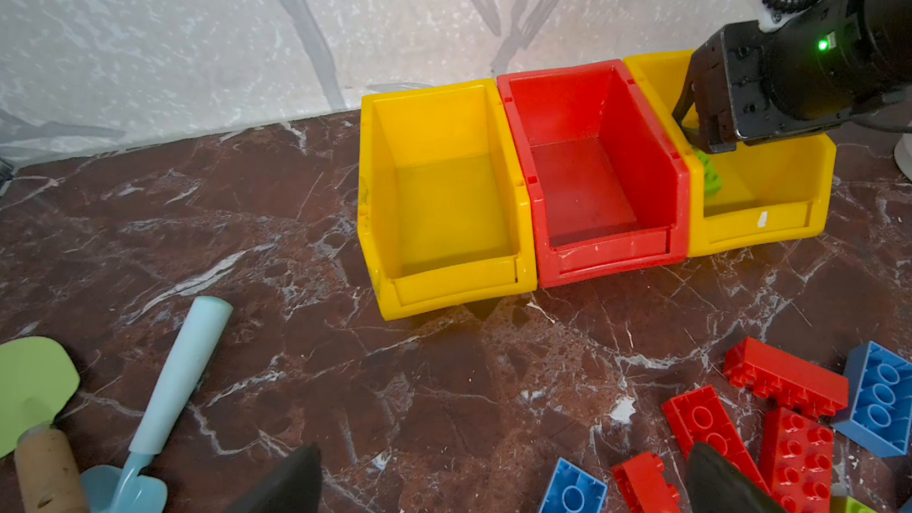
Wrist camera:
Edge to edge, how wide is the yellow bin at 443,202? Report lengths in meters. Looks like 0.120 meters.
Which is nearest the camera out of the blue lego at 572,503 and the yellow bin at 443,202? That's the blue lego.
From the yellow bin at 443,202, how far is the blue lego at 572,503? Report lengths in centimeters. Estimated: 25.3 centimeters.
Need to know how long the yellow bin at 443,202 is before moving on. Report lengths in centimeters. My estimate is 18.1 centimeters.
